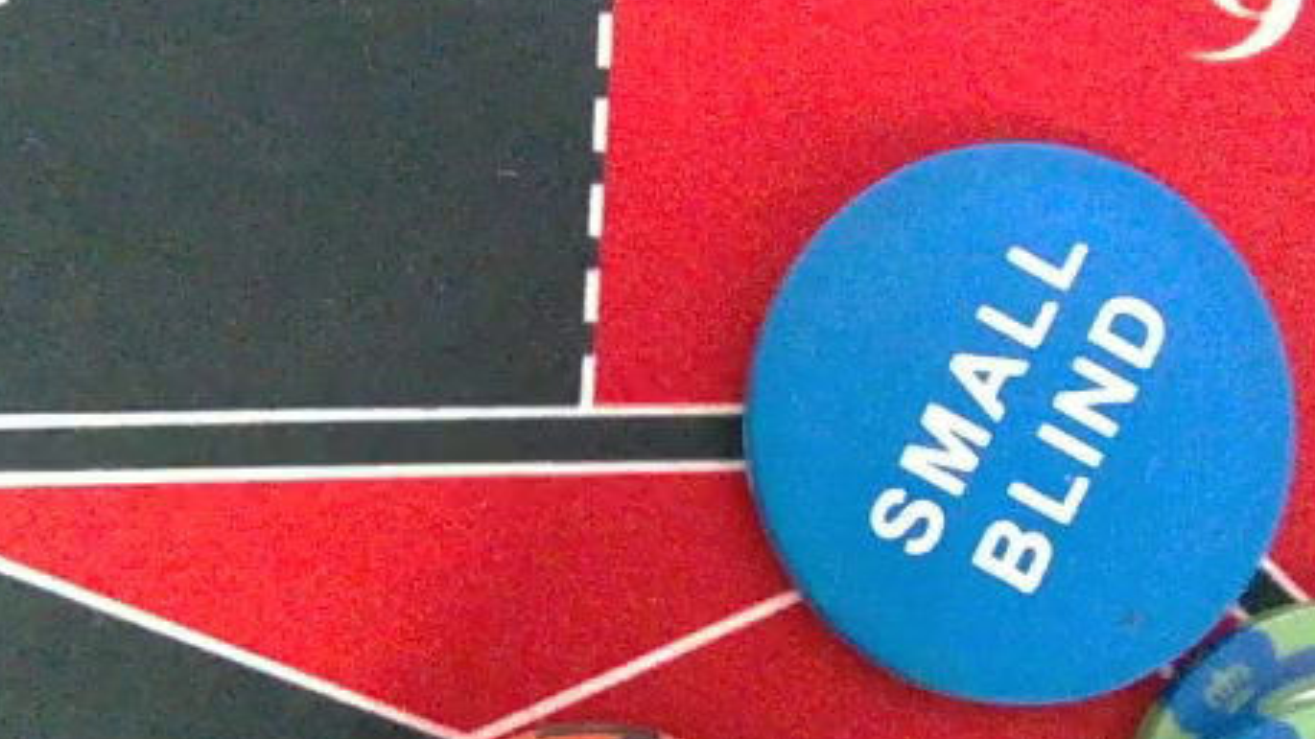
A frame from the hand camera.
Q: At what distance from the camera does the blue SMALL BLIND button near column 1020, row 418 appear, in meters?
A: It's roughly 0.097 m from the lens.
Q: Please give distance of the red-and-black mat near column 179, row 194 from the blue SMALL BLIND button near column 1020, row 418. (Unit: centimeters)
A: That's roughly 7.5 cm.
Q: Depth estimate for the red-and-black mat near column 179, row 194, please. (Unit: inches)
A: 3.8 in from the camera.
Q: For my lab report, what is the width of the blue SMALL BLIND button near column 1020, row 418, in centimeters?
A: Looks like 5.0 cm.
